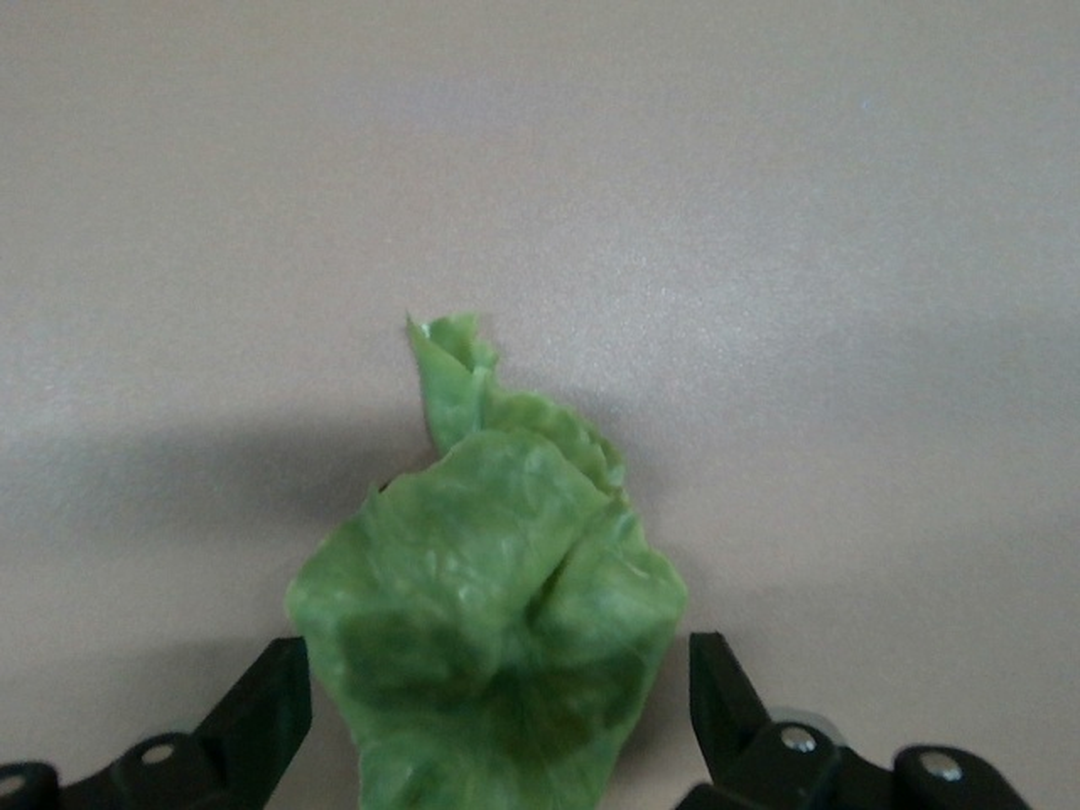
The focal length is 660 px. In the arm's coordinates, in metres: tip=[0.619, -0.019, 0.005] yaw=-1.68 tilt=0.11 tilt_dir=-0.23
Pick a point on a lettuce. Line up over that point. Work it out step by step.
Lettuce: at (485, 616)
Going straight down, the gripper lands at: (500, 645)
Offset right in the picture ~ -0.002 m
Offset up in the picture ~ 0.013 m
Picture right, in the arm's axes = (cos(yaw), sin(yaw)) = (cos(-1.68), sin(-1.68)) = (-0.109, -0.994)
Picture up, in the arm's axes = (-sin(yaw), cos(yaw)) = (0.994, -0.109)
Move = offset right * picture right + offset up * picture up = -0.002 * (-0.109, -0.994) + 0.013 * (0.994, -0.109) = (0.013, 0.001) m
Goal = tip + move = (0.619, -0.019) + (0.013, 0.001) = (0.632, -0.018) m
Length of the move = sqrt(0.013**2 + 0.001**2) = 0.013 m
Already lined up (within 0.02 m)? 0.013 < 0.02, so yes
